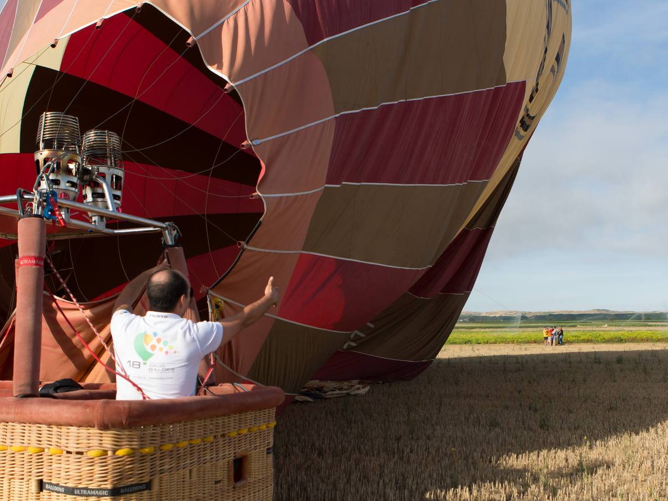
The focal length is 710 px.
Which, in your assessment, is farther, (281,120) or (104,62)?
(104,62)

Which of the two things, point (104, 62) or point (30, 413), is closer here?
point (30, 413)

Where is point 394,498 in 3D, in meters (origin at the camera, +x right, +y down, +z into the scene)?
(0.32, 1.32, 3.78)

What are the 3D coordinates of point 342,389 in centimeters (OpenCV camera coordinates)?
(9, 158, 808)

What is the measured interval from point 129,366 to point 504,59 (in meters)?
4.74

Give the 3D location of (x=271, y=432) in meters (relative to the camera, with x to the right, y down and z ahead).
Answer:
(-0.27, 0.79, 3.11)

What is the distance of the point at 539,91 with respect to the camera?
7.84 m

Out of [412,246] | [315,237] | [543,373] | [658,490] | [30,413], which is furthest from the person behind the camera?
[543,373]

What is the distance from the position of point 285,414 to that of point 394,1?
12.5ft

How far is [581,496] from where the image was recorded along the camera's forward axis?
149 inches

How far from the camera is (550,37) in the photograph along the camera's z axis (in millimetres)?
7534

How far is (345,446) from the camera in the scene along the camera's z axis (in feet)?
16.7

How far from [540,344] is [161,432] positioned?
75.4 feet

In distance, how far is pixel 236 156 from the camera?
26.2 ft

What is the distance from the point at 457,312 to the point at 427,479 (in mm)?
5154

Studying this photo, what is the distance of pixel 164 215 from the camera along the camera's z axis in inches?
311

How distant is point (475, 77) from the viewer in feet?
19.3

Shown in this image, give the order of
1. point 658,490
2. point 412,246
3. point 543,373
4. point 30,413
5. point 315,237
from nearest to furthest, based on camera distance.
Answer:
1. point 30,413
2. point 658,490
3. point 315,237
4. point 412,246
5. point 543,373

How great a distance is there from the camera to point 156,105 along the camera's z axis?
23.7 feet

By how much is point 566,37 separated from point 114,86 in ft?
17.5

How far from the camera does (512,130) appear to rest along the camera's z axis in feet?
22.8

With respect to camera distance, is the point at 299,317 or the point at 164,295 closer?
the point at 164,295

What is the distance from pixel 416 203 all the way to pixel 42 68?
3.17m
